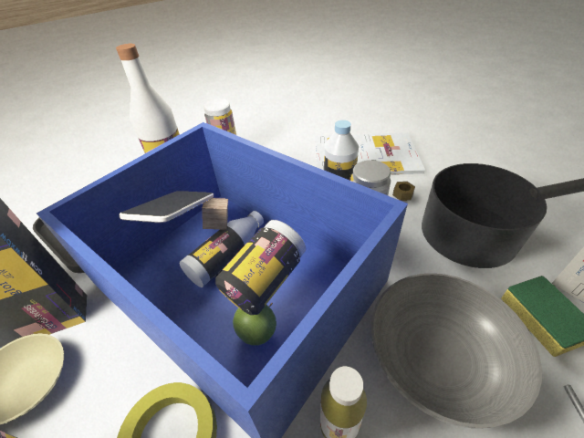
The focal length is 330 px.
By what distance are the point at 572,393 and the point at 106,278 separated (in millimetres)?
569

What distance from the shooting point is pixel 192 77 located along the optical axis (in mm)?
1223

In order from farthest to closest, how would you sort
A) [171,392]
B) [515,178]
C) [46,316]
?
[515,178]
[46,316]
[171,392]

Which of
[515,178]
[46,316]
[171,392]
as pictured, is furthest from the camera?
[515,178]

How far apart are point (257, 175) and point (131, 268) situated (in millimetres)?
279

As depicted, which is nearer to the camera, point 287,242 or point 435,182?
point 287,242

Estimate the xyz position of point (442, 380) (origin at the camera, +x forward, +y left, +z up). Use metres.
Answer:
(0.423, -0.194, -0.209)

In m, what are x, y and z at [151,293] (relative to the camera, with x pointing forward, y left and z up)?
(0.543, 0.234, -0.123)

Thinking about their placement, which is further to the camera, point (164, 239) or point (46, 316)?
point (164, 239)

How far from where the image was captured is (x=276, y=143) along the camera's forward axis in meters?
0.86

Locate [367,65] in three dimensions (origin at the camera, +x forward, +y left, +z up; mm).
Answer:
(1216, -280, 571)

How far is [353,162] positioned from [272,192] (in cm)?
17.5

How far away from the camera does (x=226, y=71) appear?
1244mm

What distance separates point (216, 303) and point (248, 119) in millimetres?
616

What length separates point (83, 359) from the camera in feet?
1.55

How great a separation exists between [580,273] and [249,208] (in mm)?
550

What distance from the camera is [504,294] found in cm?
49.6

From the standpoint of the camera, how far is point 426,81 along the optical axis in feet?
3.56

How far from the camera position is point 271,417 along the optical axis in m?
0.32

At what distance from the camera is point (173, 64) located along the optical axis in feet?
4.37

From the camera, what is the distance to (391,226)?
0.40 meters

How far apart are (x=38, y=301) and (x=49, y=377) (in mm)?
105

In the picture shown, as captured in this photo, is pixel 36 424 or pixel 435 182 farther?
pixel 435 182
